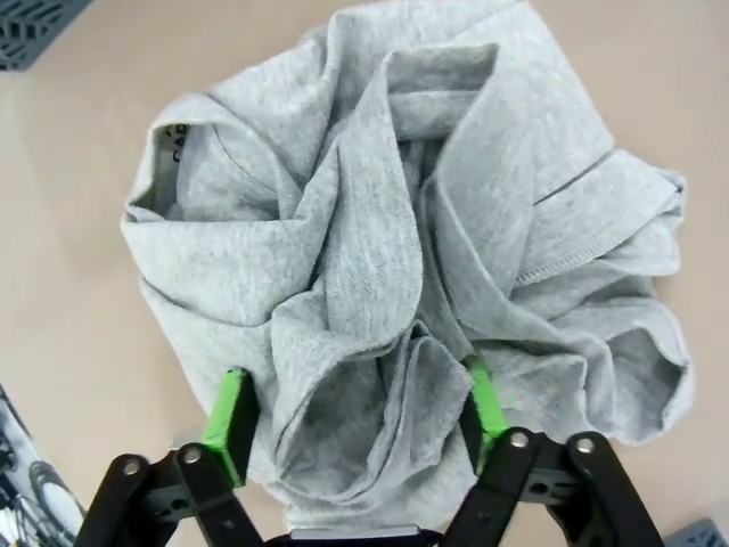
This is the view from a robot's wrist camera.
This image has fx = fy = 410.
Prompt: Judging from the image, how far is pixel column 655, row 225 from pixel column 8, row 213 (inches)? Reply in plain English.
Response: Looks like 13.7 in.

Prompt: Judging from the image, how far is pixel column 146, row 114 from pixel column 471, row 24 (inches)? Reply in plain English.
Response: Looks like 5.8 in.

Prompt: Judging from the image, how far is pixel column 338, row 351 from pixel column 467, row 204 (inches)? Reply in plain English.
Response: Looks like 2.1 in.

